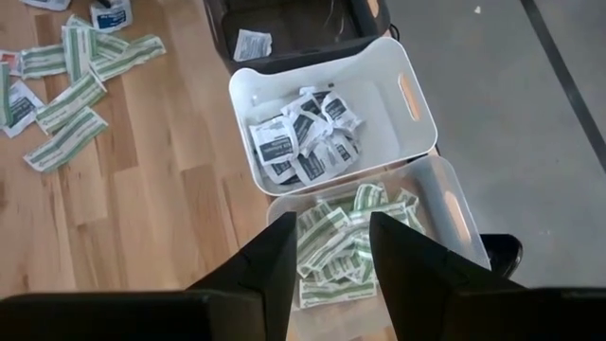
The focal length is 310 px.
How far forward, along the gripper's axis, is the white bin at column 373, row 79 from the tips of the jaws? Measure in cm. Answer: 31.4 cm.
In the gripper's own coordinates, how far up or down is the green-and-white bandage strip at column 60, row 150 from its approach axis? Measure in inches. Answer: Down by 1.9 in.
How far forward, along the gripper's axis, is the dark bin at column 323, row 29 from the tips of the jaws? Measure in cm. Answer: 36.6 cm.
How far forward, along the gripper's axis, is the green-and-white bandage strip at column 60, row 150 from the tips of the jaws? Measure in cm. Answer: 24.2 cm.
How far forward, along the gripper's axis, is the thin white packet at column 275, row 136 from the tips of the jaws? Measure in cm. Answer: 24.6 cm.
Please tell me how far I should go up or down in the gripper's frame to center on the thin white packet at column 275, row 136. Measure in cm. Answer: Down by 3.2 cm.
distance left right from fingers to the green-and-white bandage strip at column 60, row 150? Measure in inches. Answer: Left by 11.9 in.
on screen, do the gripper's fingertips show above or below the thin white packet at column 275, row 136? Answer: Below.
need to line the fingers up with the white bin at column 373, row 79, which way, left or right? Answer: Right.
